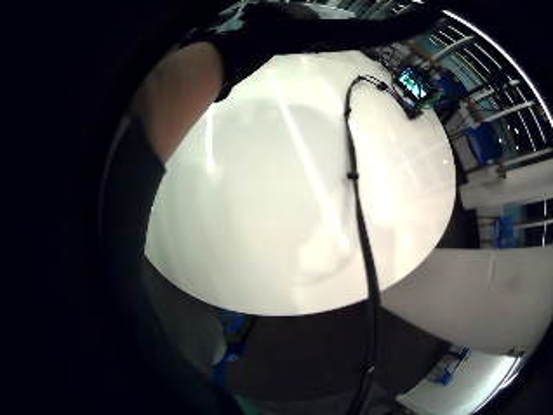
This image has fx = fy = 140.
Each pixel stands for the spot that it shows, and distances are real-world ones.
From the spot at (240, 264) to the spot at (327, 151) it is 17.7 cm.
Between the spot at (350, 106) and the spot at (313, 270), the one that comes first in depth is the spot at (313, 270).
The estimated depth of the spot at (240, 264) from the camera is 15.2 cm.
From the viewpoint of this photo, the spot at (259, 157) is 17.4 cm away.
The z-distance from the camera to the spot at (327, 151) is 17.4 cm.
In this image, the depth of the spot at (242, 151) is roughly 17.5 cm.
